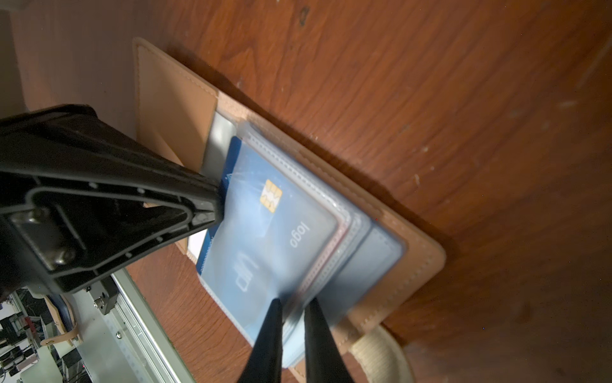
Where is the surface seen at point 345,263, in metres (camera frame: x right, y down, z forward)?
(0.019, 0.027, 0.080)

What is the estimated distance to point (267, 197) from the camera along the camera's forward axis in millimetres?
92

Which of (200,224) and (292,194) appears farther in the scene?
(200,224)

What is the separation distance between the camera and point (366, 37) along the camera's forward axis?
65 millimetres

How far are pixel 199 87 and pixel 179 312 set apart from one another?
178 millimetres

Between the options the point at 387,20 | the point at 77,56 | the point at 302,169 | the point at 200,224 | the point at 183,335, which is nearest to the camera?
the point at 387,20

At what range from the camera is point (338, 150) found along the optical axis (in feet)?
0.256

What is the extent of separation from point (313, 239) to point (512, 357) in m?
0.070

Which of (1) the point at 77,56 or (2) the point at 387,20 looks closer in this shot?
(2) the point at 387,20

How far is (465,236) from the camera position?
65 millimetres

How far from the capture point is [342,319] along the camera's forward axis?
0.087m

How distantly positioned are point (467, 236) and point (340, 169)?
0.043m

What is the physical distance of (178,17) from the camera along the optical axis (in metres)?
0.101

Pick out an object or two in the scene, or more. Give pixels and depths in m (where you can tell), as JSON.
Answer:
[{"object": "blue card", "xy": [265, 228], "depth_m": 0.096}, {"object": "clear sleeves", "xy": [377, 259]}]

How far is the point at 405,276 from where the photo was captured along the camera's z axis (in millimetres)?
73

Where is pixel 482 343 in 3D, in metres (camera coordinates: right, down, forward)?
(0.061, 0.048, 0.070)

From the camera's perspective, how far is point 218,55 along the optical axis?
0.311ft

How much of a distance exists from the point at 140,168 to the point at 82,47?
0.139 meters
